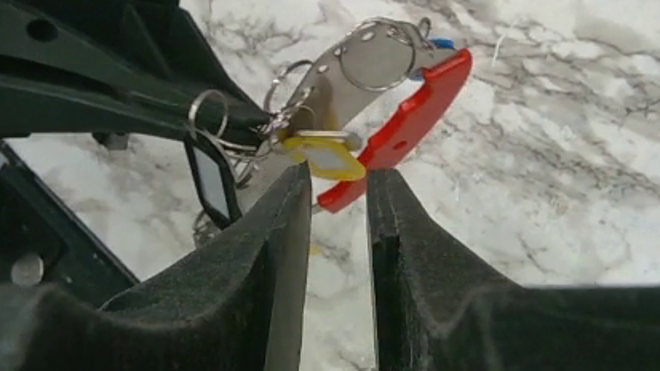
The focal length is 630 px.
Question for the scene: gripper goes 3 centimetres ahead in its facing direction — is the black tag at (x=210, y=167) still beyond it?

yes

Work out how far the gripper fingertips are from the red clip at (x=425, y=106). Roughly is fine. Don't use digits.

eight centimetres

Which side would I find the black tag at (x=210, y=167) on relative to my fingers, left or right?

left

